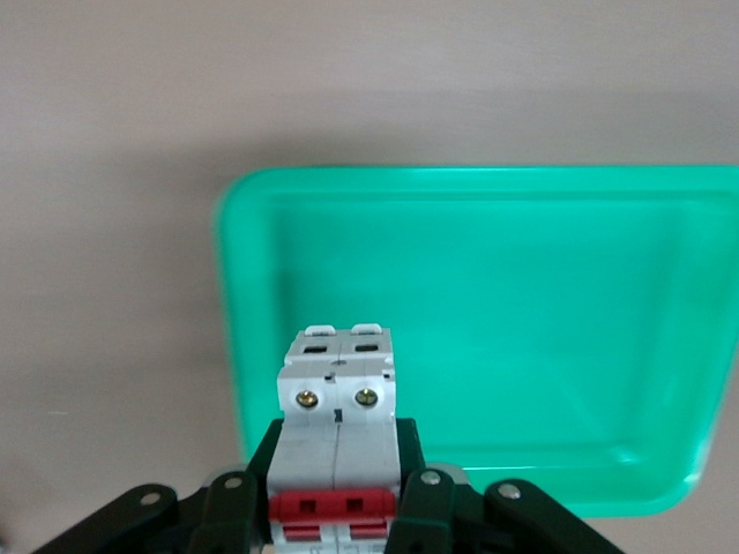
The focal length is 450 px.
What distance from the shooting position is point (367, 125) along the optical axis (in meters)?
0.270

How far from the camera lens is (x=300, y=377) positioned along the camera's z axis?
0.432 feet

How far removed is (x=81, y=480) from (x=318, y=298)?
25.3 cm

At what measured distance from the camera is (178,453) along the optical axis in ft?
1.145

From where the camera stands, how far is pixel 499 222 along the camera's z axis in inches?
11.43

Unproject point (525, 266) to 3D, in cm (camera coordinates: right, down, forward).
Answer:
(10.4, -0.9, 30.1)

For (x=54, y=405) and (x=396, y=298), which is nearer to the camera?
(x=396, y=298)

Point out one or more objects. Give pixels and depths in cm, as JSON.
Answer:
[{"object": "green tray", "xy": [485, 289], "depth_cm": 30.6}, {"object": "breaker", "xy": [338, 432], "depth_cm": 12.9}]

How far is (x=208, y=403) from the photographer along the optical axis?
0.334 meters

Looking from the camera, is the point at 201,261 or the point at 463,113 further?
the point at 201,261

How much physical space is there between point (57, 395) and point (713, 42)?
49.2 cm

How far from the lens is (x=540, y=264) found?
300 millimetres

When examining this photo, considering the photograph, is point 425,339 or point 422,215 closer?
point 422,215

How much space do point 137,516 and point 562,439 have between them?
1.077 ft

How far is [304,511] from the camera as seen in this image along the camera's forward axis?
11.2 cm

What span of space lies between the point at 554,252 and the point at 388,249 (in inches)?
4.38

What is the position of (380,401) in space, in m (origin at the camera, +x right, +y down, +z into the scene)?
(0.002, 0.036, 0.132)

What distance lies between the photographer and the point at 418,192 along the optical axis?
26.9 cm
